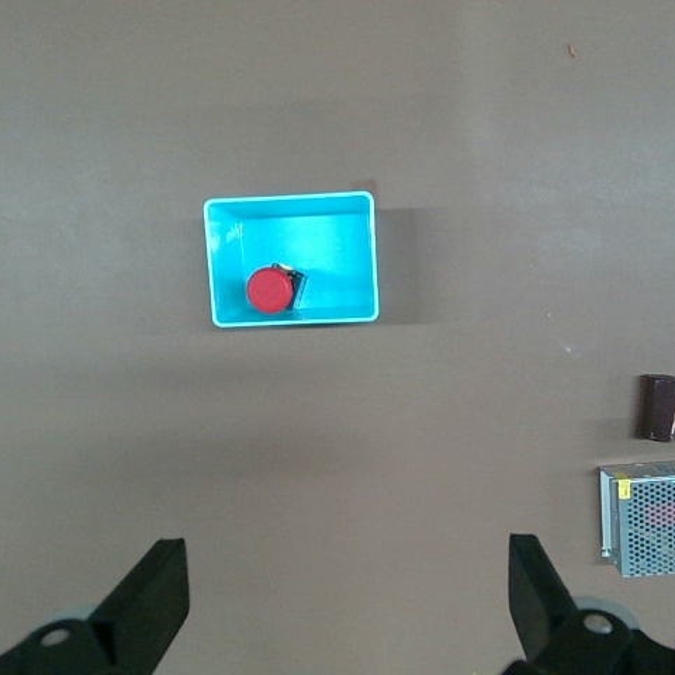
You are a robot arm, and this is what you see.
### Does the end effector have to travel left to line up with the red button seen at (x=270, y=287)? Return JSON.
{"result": true}

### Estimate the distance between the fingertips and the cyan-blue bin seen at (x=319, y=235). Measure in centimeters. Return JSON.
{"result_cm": 40.8}

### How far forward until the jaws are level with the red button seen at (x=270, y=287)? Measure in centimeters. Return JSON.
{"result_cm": 30.7}

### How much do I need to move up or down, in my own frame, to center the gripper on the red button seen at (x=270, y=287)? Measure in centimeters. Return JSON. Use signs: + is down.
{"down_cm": -8.3}

